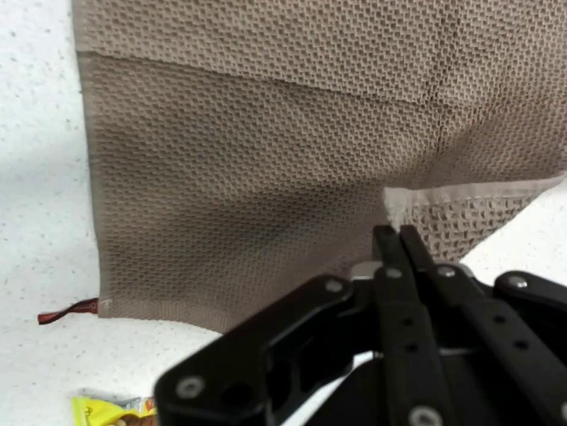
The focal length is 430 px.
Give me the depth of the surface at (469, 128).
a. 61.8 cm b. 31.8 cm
b
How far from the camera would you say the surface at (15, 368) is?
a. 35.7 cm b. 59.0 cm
a
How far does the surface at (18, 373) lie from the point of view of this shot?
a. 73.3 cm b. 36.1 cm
b
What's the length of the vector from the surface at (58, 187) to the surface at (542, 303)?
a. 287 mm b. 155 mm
a
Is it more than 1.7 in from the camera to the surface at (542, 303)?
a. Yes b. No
a
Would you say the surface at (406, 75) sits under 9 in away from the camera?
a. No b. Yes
a
